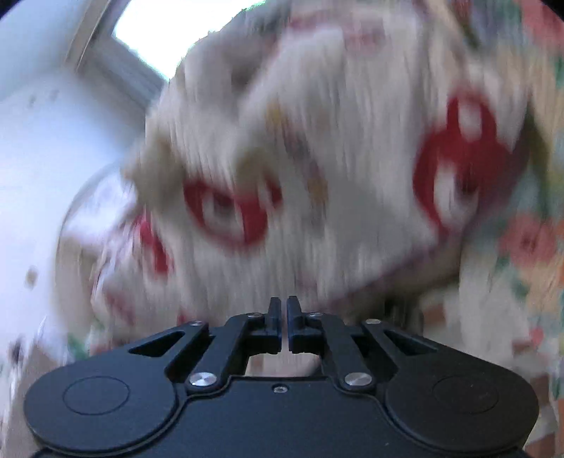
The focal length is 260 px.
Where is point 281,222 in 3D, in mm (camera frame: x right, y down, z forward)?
(0, -38, 489)

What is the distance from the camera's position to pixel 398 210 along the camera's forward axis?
388 mm

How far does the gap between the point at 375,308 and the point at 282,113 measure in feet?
1.70

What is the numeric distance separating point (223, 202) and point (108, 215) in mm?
1328

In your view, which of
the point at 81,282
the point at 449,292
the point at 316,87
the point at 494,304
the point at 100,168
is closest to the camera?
the point at 316,87

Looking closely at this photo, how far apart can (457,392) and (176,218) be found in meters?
0.59

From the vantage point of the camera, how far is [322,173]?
1.317 feet

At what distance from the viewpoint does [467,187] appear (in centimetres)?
31.6

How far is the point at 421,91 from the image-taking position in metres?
0.26

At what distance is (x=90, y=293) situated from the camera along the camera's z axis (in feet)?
3.71

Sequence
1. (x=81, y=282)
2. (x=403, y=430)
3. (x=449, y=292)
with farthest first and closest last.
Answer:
(x=81, y=282)
(x=449, y=292)
(x=403, y=430)

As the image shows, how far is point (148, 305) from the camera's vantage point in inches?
33.73

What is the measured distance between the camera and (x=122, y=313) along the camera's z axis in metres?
1.00

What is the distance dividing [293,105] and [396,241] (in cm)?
28.5

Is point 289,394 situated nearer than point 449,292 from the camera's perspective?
Yes

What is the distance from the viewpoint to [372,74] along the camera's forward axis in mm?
276

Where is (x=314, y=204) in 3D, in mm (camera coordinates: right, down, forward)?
(58, -66, 442)

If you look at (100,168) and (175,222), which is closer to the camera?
(175,222)

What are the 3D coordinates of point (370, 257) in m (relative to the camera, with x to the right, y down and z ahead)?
(0.172, 0.028, 0.481)

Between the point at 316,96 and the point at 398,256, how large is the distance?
0.32m

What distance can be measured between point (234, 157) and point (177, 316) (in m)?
0.65

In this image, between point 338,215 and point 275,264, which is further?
point 275,264

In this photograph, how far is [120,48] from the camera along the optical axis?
1767 millimetres
